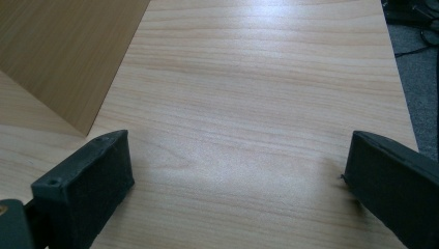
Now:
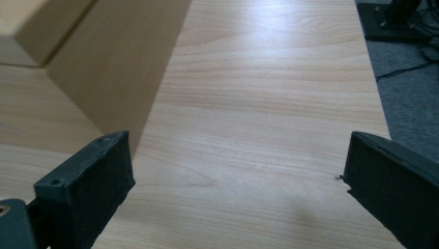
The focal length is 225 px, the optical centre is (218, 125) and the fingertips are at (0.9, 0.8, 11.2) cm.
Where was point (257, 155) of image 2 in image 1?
[245, 130]
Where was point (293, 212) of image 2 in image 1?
[288, 201]
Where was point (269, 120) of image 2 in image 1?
[262, 89]
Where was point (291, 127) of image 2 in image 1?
[289, 97]
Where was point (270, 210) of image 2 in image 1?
[259, 198]
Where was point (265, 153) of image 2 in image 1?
[256, 128]
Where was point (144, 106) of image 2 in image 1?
[109, 71]
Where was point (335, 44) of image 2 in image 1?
[345, 2]
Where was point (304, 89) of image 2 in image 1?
[306, 54]
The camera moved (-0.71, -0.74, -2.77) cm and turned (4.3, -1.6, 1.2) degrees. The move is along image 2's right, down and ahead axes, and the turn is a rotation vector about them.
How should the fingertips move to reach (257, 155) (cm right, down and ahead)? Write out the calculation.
Match in image 1: (245, 130)
Lens distortion: small
With the camera's turn undone = (245, 130) rotated by (-4.3, 1.6, -1.2) degrees = (252, 146)
Disparity in y = 146 - 155 = -9 px, too small to triangulate
Depth by eye ≈ 13.6 cm
Right of the camera = (x - centre x) * depth / focal length = (257 - 218) * 13.6 / 225 = 2.4 cm
Down from the camera = (y - centre y) * depth / focal length = (155 - 125) * 13.6 / 225 = 1.8 cm
Offset = (right, down, depth) - fingertips = (2.4, 1.8, 13.6) - (0.9, 0.8, 11.2) = (1.5, 1.0, 2.4) cm
Would closing now pinch that exact spot? no
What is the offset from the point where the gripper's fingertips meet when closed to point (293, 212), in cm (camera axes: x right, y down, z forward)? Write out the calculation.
Match in image 1: (288, 201)
Lens distortion: small
With the camera's turn undone = (288, 201) rotated by (-4.3, 1.6, -1.2) degrees = (299, 220)
Disparity in y = 220 - 212 = 8 px, too small to triangulate
Depth by eye ≈ 11.8 cm
Right of the camera = (x - centre x) * depth / focal length = (293 - 218) * 11.8 / 225 = 3.9 cm
Down from the camera = (y - centre y) * depth / focal length = (212 - 125) * 11.8 / 225 = 4.6 cm
Offset = (right, down, depth) - fingertips = (3.9, 4.6, 11.8) - (0.9, 0.8, 11.2) = (3.0, 3.8, 0.6) cm
Would closing now pinch that exact spot? no
